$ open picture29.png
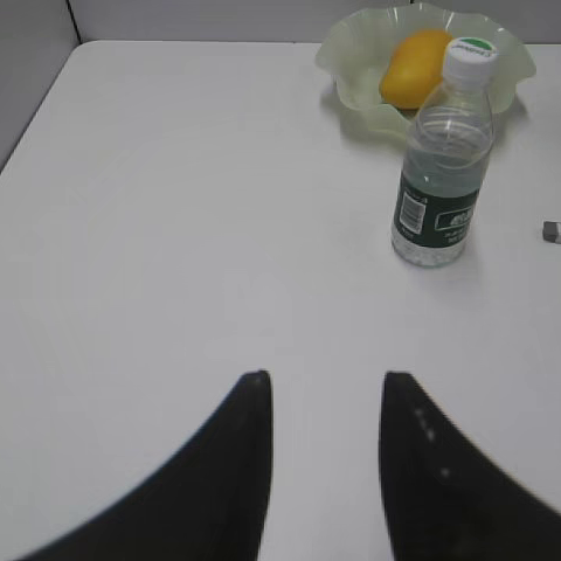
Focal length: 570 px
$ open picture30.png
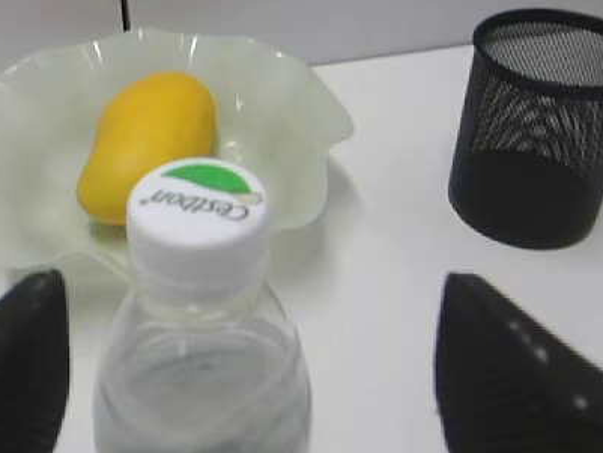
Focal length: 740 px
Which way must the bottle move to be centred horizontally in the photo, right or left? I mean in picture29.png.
left
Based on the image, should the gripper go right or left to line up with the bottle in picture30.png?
left
